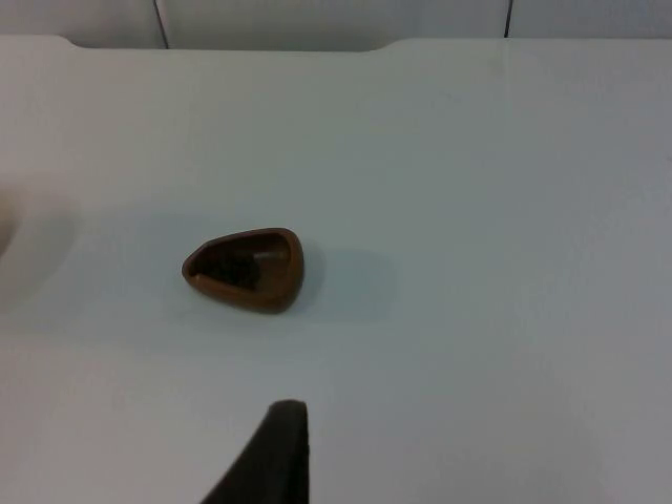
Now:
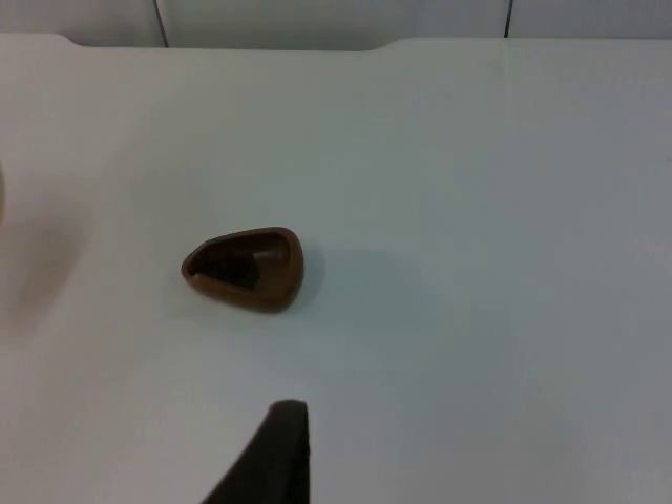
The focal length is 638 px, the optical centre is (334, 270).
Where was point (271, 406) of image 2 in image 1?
[270, 406]
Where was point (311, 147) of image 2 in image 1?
[311, 148]
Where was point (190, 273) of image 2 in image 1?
[190, 274]
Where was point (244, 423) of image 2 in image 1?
[244, 424]
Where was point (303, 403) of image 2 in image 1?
[303, 403]
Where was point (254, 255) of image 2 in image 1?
[255, 256]
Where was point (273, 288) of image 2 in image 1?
[273, 288]
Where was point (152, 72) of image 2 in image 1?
[152, 73]
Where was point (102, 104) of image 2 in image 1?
[102, 105]
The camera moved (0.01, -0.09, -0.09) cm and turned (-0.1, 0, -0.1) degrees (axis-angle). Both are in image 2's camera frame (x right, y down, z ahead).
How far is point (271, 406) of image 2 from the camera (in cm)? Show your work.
In image 1: (270, 406)
Lens distortion: small
Without the rotation = (270, 406) rotated by (0.1, 0, 0.1) degrees = (270, 405)
Parallax in x = 270 − 271 = -1 px, too small to triangulate
Estimated depth ≈ 43.1 cm
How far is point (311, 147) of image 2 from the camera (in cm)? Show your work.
In image 1: (311, 148)
Lens distortion: small
Without the rotation = (311, 148) rotated by (0.1, 0, 0.1) degrees = (311, 147)
Parallax in x = 311 − 311 = 0 px, too small to triangulate
Estimated depth ≈ 61.0 cm
